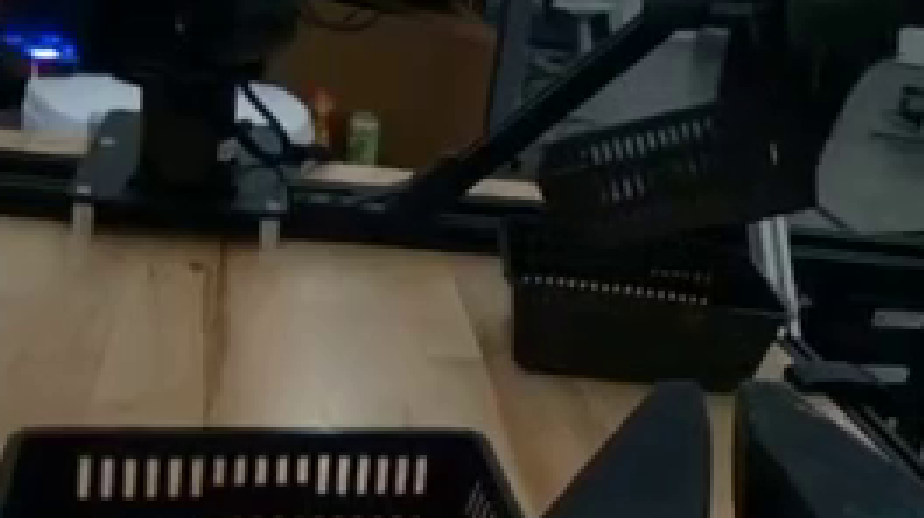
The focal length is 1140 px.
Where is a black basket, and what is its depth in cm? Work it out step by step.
Location: (659, 309)
Opposite edges: (515, 299), (780, 316)
Apparent size = √((780 − 515)² + (316 − 299)²) = 266 px
True size ≈ 14.6 cm
Distance = focal length × true size ÷ apparent size = 1140 × 14.6 ÷ 266 = 62.6 cm
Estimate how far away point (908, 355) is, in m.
0.82
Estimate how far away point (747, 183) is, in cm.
57.3
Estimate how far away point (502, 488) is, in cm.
38.6
